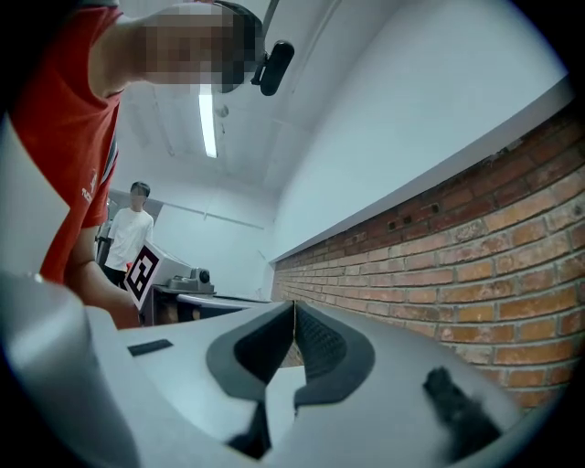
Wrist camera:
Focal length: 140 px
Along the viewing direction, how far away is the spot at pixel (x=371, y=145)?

56.0 cm

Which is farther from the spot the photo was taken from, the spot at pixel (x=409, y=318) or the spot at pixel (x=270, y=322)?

the spot at pixel (x=409, y=318)

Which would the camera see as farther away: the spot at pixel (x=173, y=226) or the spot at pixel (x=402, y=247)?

the spot at pixel (x=173, y=226)

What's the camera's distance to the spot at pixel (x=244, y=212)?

289.3 cm

